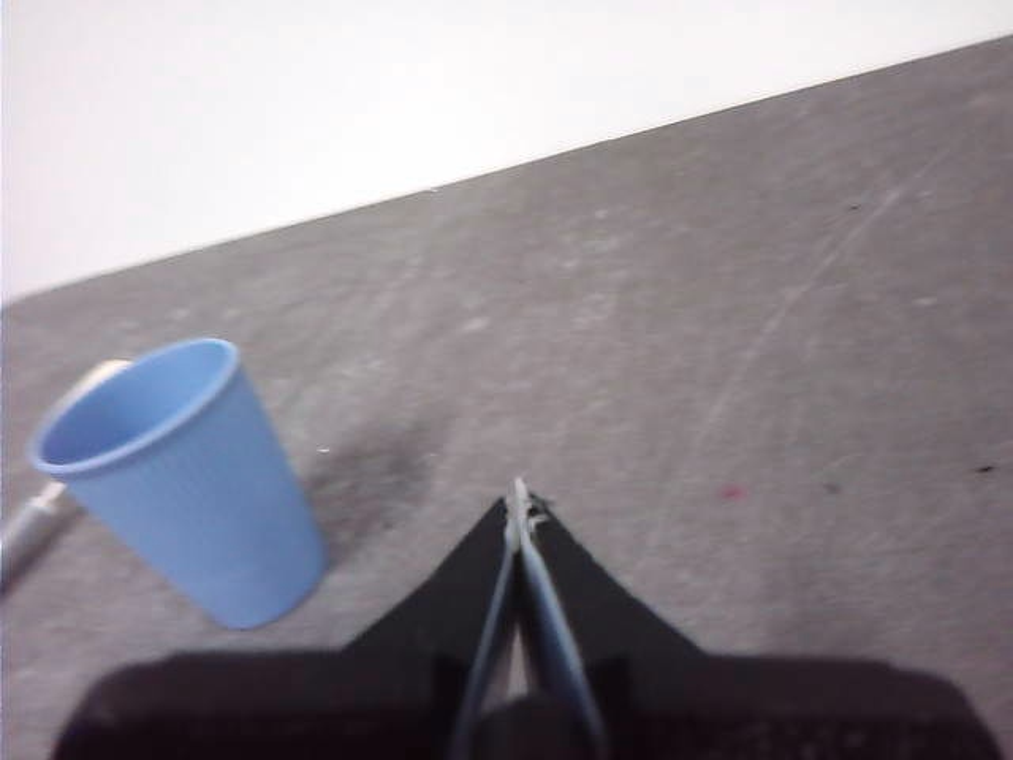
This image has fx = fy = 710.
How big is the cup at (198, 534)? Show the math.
Actual size ≈ 12.2 cm
Endpoints: (119, 374), (245, 627)
Size in the image = √((245 − 119)² + (627 − 374)²) = 283 px
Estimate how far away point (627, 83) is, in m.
0.68
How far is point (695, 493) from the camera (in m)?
0.29
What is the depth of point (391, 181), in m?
0.77
